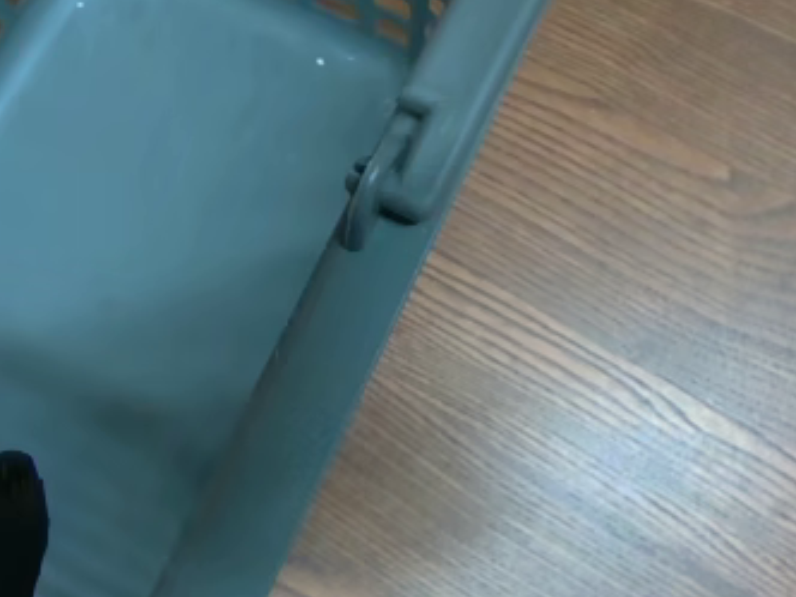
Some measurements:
[request] I want to know how far the basket near (101, 29) is from the camera.
[reply] 41.8 cm
[request] Figure out whether the basket near (101, 29) lies left or right of the hand.
[reply] left
